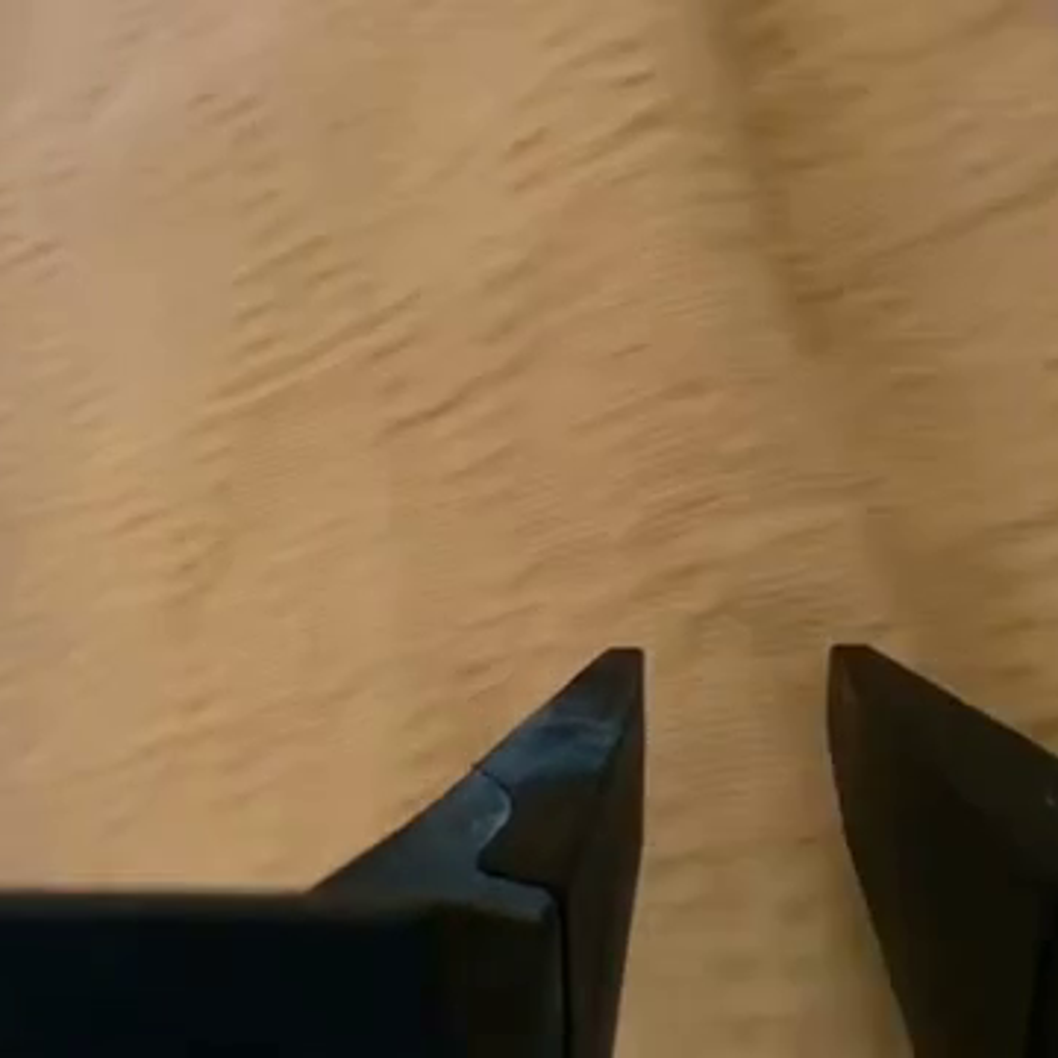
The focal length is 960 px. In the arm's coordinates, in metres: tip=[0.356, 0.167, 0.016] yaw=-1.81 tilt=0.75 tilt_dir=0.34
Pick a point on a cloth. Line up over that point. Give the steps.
Cloth: at (721, 674)
Spot straight below the gripper: (784, 699)
Offset right in the image ≈ -0.008 m
Offset up in the image ≈ 0.003 m
Image right, in the arm's axes = (cos(yaw), sin(yaw)) = (cos(-1.81), sin(-1.81)) = (-0.237, -0.972)
Image up, in the arm's axes = (-sin(yaw), cos(yaw)) = (0.972, -0.237)
Move = offset right · image right + offset up · image up = -0.008 · (-0.237, -0.972) + 0.003 · (0.972, -0.237) = (0.005, 0.007) m
Goal = tip + move = (0.356, 0.167) + (0.005, 0.007) = (0.361, 0.174) m
Length of the move = √(0.005² + 0.007²) = 0.009 m
Lined up before moving (within 0.02 m)? 0.009 < 0.02, so yes
